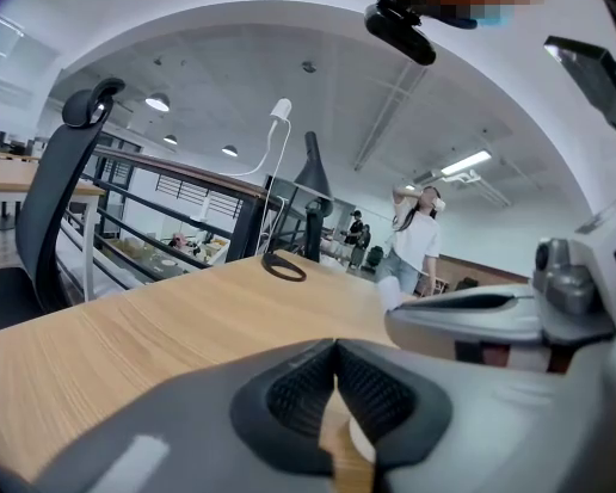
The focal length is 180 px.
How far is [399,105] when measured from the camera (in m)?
2.305

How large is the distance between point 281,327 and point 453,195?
566.2 cm

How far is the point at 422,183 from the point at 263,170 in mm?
4552

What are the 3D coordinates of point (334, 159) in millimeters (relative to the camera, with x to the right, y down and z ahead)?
(791, -2713, 5204)

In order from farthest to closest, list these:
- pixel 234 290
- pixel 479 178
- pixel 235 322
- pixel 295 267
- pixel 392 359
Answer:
pixel 479 178
pixel 295 267
pixel 234 290
pixel 235 322
pixel 392 359

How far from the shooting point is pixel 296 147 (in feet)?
16.321

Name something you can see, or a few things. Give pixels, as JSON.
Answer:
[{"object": "cup", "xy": [362, 438]}]

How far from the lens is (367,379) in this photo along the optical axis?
6.9 cm

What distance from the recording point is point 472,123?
5.907 ft

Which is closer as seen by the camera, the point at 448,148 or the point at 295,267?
the point at 295,267

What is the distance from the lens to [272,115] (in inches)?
27.66

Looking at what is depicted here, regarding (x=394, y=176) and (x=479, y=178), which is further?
(x=394, y=176)

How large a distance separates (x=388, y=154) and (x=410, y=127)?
131.5 centimetres

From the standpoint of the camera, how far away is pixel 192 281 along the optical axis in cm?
34.3

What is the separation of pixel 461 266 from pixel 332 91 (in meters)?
4.675

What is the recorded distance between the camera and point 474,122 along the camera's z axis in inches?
68.95

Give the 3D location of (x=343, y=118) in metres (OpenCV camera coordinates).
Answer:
(0.726, -2.875, 3.479)

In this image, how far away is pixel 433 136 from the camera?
2.680 metres
